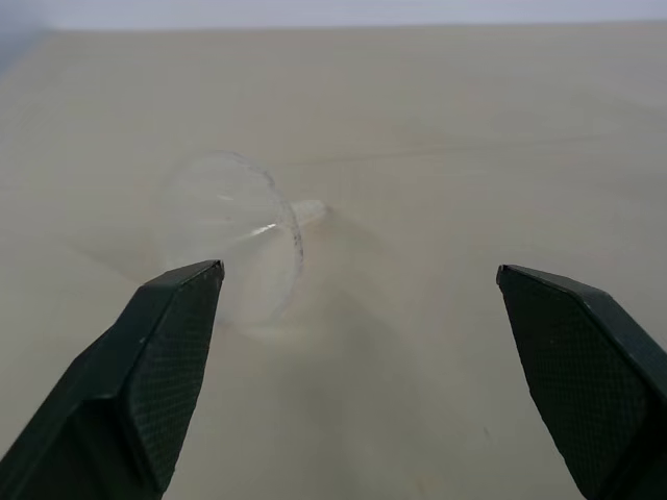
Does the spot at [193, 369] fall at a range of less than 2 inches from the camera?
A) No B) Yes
A)
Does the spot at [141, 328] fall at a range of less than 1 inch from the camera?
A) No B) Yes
A)
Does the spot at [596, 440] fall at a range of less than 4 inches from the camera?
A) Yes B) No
A)
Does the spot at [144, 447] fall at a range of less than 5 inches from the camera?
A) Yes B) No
A)
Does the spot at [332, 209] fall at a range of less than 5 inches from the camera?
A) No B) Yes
A)
